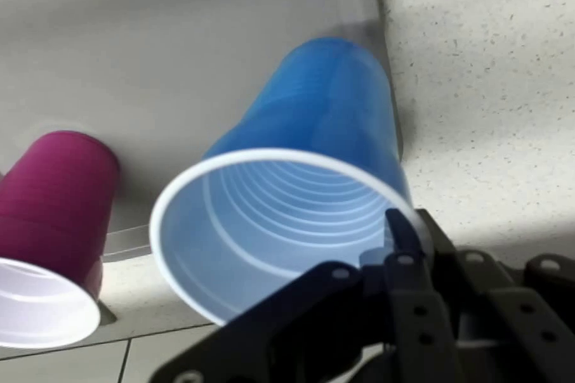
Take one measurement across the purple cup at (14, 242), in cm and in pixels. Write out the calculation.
True span ≈ 12.0 cm
Endpoints: (0, 345), (27, 149)
Apparent span = √((27 − 0)² + (345 − 149)²) = 198 px
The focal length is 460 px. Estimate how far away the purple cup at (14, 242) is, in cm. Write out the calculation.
Depth = focal length × true span / apparent span = 460 × 12.0 / 198 = 27.9 cm
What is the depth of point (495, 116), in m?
0.338
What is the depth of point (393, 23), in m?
0.282
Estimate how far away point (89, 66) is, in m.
0.283
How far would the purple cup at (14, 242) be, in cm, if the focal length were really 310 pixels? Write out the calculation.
Depth = focal length × true span / apparent span = 310 × 12.0 / 198 = 18.8 cm
